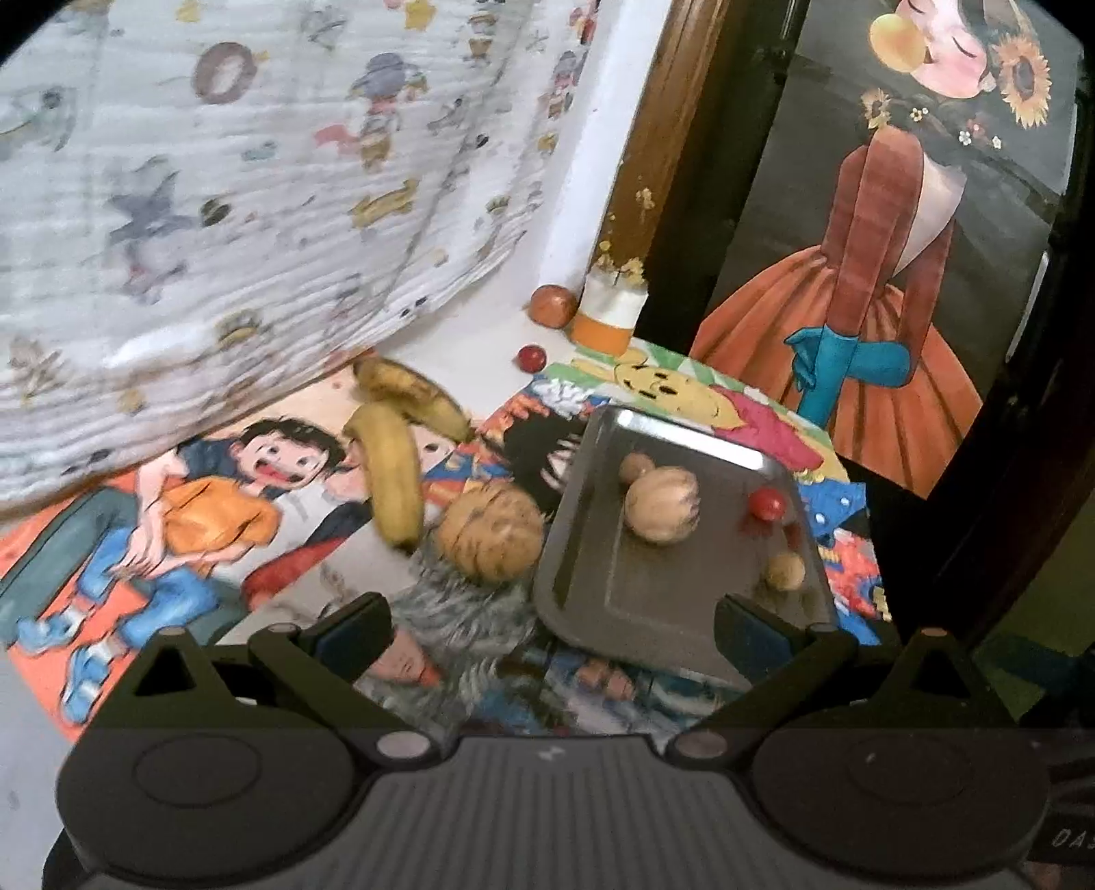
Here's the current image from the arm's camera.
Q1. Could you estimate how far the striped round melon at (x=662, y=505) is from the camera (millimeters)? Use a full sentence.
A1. The distance between the lens and the striped round melon at (x=662, y=505) is 327 millimeters.

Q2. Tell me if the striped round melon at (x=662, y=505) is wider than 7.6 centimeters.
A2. Nope

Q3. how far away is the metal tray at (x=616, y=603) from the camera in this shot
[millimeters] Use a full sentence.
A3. The distance between the lens and the metal tray at (x=616, y=603) is 290 millimeters.

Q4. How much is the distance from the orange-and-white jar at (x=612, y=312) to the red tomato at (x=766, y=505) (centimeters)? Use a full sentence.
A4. The red tomato at (x=766, y=505) lies at a distance from the orange-and-white jar at (x=612, y=312) of about 34.1 centimeters.

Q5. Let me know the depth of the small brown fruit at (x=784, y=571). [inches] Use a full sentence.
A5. The depth of the small brown fruit at (x=784, y=571) is 12.8 inches.

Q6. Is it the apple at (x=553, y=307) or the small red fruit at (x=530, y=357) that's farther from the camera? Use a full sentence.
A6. Looking at the apple at (x=553, y=307) and the small red fruit at (x=530, y=357), the one further back is the apple.

